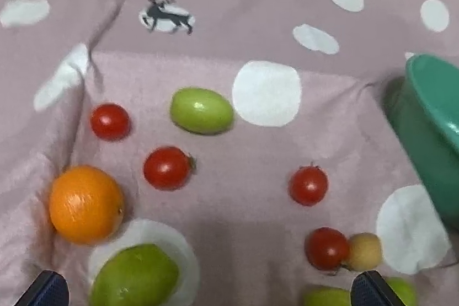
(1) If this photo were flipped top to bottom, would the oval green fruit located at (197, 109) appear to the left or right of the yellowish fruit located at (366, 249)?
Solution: left
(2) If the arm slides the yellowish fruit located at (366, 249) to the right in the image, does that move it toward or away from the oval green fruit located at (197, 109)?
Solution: away from
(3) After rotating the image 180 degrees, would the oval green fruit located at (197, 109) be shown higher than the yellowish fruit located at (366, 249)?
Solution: no
